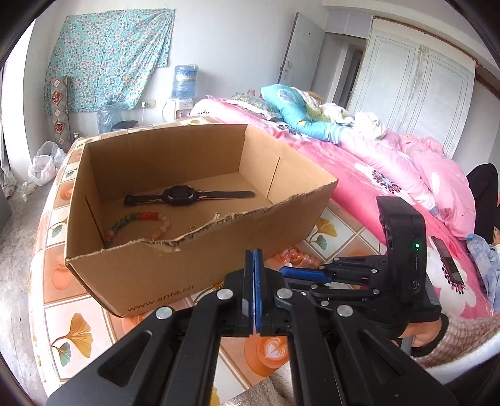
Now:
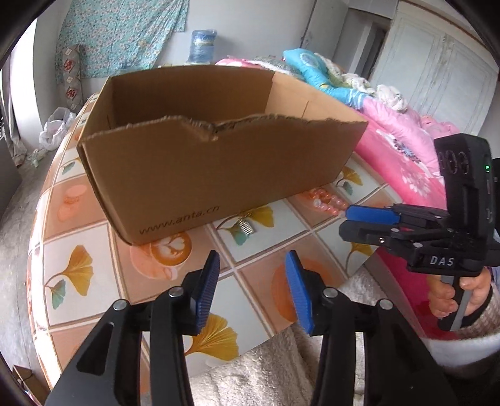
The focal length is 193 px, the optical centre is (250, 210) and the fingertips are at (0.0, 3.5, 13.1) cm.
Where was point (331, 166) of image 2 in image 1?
[301, 229]
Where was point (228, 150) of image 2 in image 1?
[192, 251]
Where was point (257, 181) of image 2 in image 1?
[226, 262]
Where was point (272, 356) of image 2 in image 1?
[251, 401]
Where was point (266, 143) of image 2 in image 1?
[227, 237]
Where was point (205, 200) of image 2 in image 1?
[179, 284]
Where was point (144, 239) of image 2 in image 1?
[133, 313]
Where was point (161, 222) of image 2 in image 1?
[144, 302]
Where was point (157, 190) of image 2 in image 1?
[137, 284]
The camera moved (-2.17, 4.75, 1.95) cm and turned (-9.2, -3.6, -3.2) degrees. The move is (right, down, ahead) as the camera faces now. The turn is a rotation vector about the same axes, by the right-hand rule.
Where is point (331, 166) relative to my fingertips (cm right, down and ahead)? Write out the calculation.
Match in image 1: (301, 229)
Lens distortion: too large to triangulate
Depth ~ 23.7 cm
Right of the camera ~ 10.9 cm
Down from the camera ~ -5.9 cm
Offset = (right, down, depth) - fingertips = (10.9, -5.9, 23.7) - (0.0, 3.5, 13.1) = (10.9, -9.4, 10.6) cm
Between the fingers? no
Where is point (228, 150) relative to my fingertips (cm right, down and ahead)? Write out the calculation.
Match in image 1: (192, 251)
Lens distortion: small
Corrected for the turn = (192, 251) rotated by (9.2, 3.6, 3.2) degrees = (205, 216)
Shift in y = 216 - 150 = 66 px
Pixels from centre = 216 - 210 = 6 px
Depth = (focal length * move down - pixels from centre * move ahead) / shift = (193 * 4.75 - 6 * 1.95) / 66 = (916.75 - 11.7) / 66 = 905.05 / 66 = 13.7 cm
Right of the camera ~ -1.6 cm
Down from the camera ~ -4.5 cm
Offset = (right, down, depth) - fingertips = (-1.6, -4.5, 13.7) - (0.0, 3.5, 13.1) = (-1.6, -8.0, 0.6) cm
Between the fingers? no
